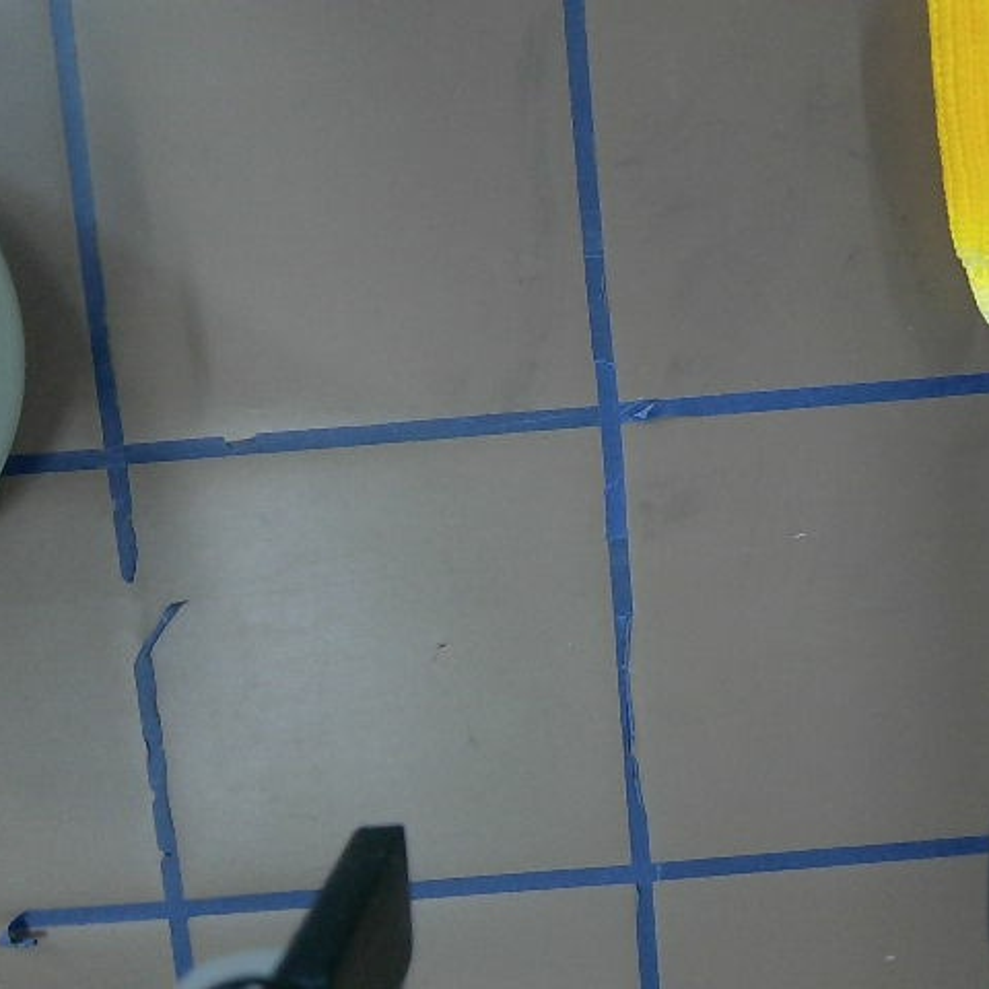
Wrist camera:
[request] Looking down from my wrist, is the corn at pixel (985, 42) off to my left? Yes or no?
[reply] No
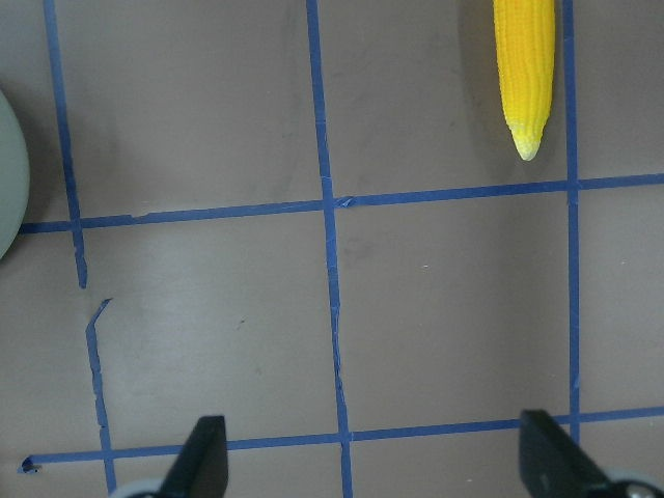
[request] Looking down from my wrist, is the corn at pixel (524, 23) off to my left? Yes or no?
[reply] No
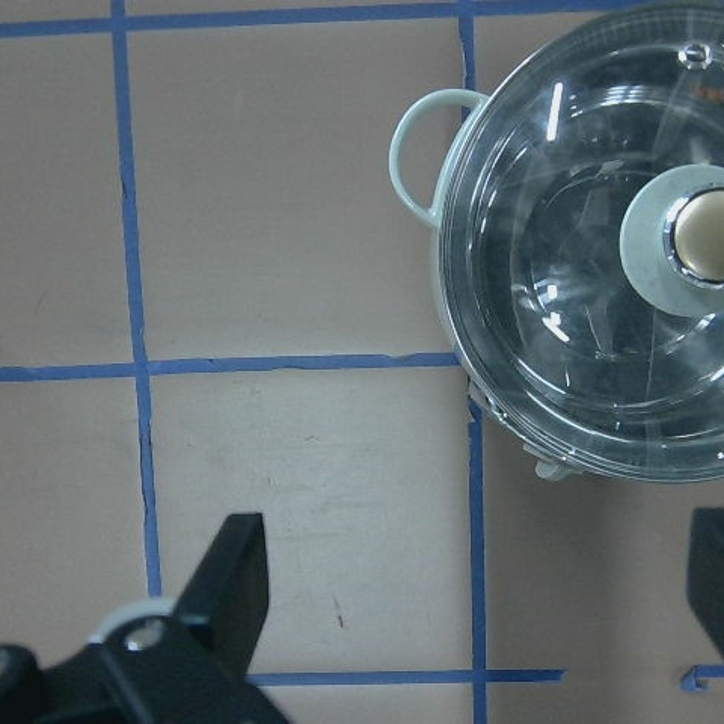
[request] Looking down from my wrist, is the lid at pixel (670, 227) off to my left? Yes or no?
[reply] No
